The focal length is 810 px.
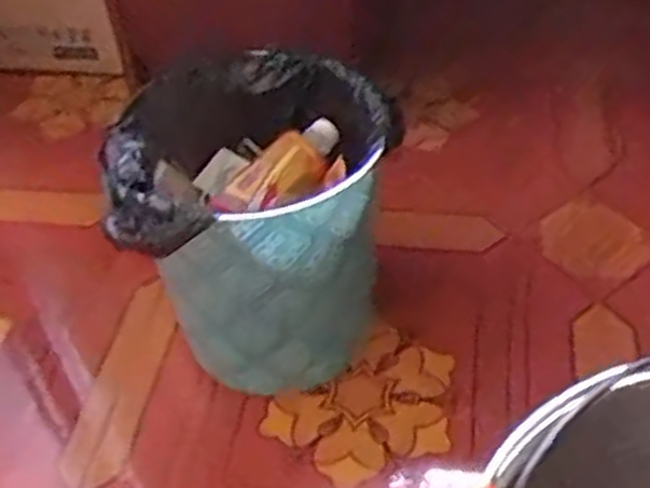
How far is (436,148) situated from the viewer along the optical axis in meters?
1.14

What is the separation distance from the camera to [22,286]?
96.5 centimetres

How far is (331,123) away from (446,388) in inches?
11.45

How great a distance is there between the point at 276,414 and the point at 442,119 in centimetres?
52.5

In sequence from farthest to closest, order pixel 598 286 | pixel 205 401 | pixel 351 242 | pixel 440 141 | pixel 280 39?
pixel 280 39 → pixel 440 141 → pixel 598 286 → pixel 205 401 → pixel 351 242

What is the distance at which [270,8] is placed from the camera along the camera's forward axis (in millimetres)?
1273

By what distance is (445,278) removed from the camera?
0.93 meters

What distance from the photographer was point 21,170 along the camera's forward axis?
1086mm

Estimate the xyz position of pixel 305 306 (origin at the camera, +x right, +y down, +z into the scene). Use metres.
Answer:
(-0.018, 0.057, 0.753)

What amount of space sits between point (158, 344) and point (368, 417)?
0.838 ft

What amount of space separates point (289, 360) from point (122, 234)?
224 millimetres

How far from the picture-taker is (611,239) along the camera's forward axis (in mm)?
964

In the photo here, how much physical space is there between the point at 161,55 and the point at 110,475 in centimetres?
70.8

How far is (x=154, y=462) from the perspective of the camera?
78.2cm

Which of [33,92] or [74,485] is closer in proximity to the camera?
[74,485]

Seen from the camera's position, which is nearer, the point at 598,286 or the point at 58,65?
the point at 598,286

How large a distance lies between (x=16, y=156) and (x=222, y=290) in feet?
1.77

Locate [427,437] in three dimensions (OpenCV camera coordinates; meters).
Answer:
(0.099, 0.187, 0.782)

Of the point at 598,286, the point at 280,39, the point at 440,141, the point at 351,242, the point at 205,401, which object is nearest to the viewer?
the point at 351,242

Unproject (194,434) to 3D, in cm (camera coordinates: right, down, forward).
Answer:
(-12.9, 18.8, 80.7)

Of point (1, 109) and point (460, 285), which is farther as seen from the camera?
point (1, 109)

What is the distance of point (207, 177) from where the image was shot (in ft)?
2.72

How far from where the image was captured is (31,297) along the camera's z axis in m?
0.96
